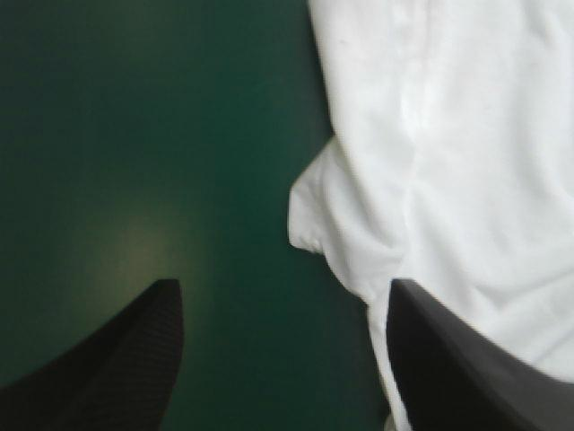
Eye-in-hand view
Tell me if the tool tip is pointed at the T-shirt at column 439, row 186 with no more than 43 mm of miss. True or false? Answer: false
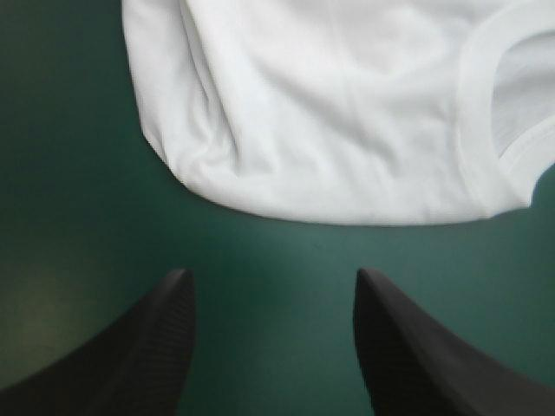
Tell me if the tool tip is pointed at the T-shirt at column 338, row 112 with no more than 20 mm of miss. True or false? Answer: false
